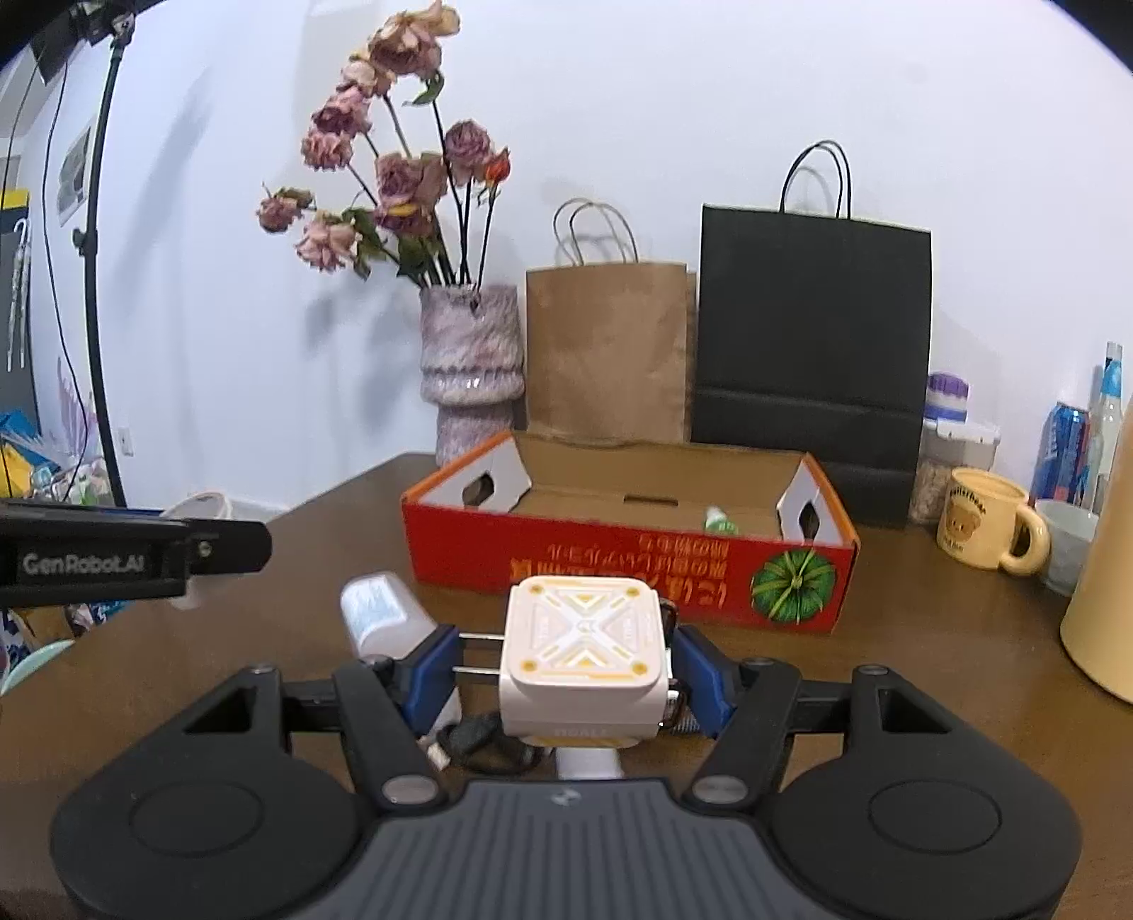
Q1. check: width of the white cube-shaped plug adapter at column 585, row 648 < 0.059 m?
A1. Yes

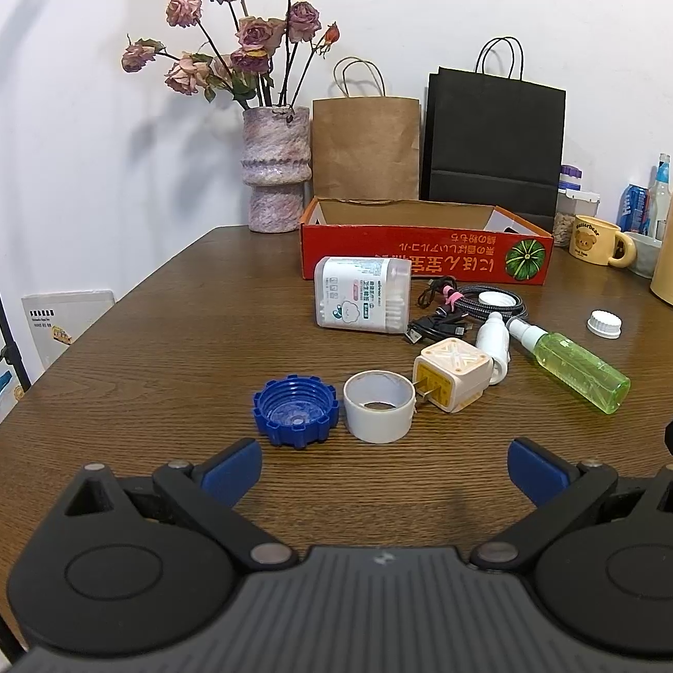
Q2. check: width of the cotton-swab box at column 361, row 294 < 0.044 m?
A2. No

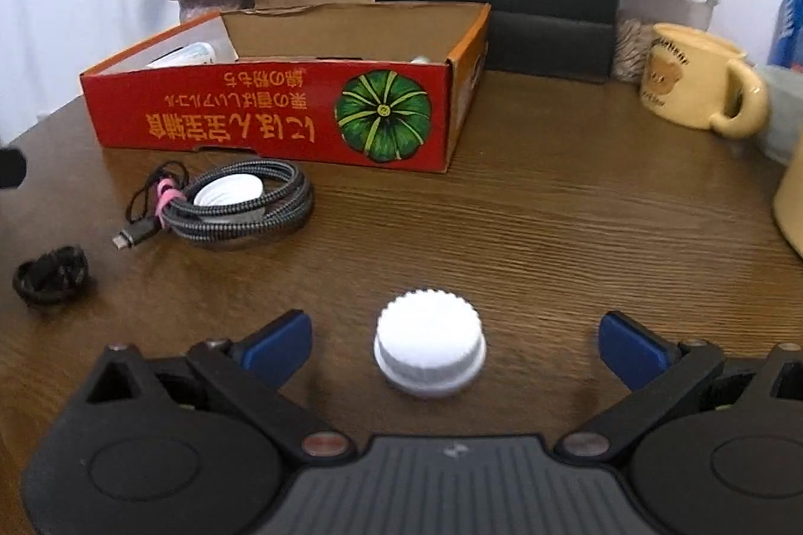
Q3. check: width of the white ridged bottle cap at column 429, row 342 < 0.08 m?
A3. Yes

